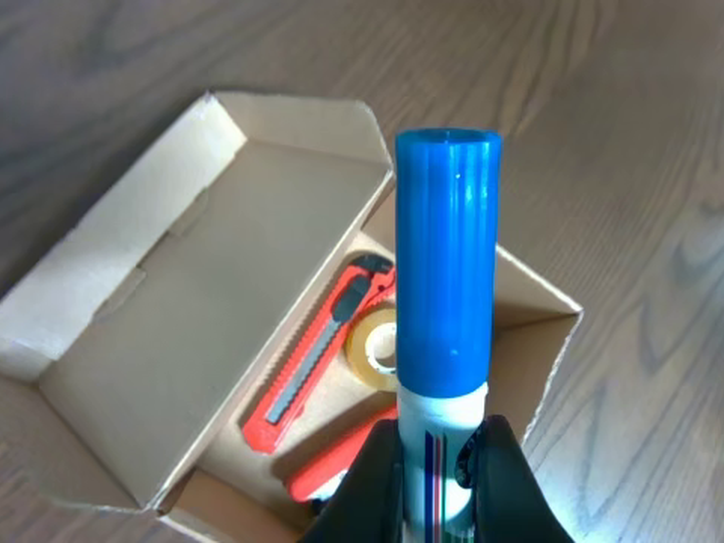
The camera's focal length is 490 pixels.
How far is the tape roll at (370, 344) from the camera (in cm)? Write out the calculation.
Real size ≈ 4.8 cm
Opposite edges: (370, 313), (372, 387)
Size in pixels = √((372 − 370)² + (387 − 313)²) = 74 px
Distance from the camera = focal length × real size ÷ size in pixels = 490 × 4.8 ÷ 74 = 31.8 cm
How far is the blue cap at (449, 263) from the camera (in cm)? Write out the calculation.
Real size ≈ 1.4 cm
Opposite edges: (395, 263), (493, 263)
Size in pixels = 493 − 395 = 98 px
Distance from the camera = focal length × real size ÷ size in pixels = 490 × 1.4 ÷ 98 = 7.0 cm
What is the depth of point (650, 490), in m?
0.39
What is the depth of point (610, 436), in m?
0.39
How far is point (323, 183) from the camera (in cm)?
27.1
